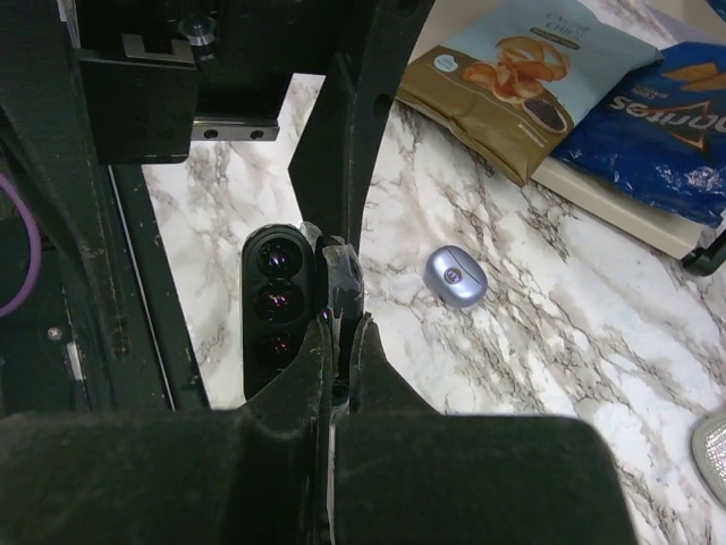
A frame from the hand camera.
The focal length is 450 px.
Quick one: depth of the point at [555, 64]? 47.5 cm
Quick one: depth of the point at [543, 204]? 48.8 cm
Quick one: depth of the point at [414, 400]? 8.5 cm
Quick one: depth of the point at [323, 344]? 12.3 cm
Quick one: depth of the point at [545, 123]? 44.7 cm
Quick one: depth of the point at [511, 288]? 44.8 cm
